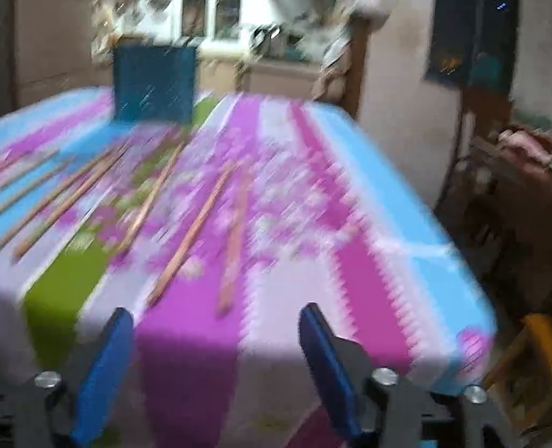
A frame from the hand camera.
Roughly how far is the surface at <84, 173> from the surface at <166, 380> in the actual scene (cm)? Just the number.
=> 25.3
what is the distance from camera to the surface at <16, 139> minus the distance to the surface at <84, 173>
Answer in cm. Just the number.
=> 8.5
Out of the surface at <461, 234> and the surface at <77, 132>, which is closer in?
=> surface at <77, 132>
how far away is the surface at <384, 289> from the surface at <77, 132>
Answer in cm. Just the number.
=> 48.4
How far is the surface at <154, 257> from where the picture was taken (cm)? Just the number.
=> 21.9
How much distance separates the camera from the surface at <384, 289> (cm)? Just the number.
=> 23.0
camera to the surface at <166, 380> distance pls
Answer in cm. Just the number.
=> 17.2
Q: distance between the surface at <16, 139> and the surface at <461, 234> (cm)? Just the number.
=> 193.9
